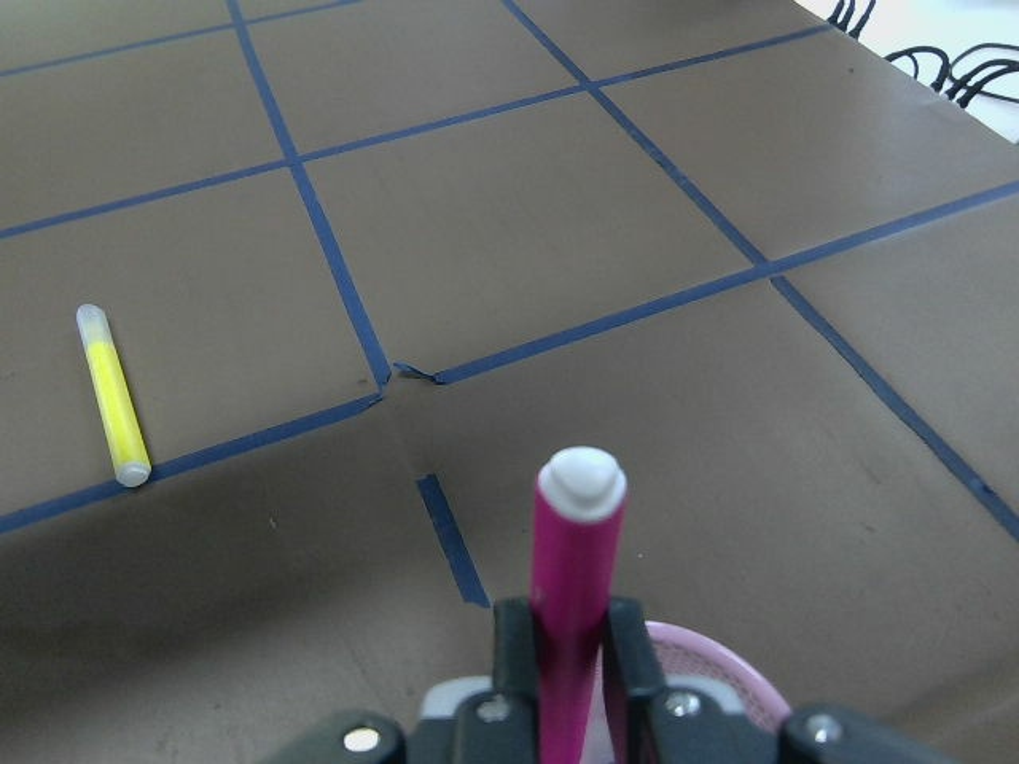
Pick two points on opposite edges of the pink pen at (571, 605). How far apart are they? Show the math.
Actual span: about 1.5 cm
Opposite edges: (530, 602), (605, 609)
Span in pixels = sqrt((605 - 530)^2 + (609 - 602)^2) = 75 px
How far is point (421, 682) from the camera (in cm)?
30.0
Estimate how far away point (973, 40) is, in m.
0.787
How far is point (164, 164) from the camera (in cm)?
53.8
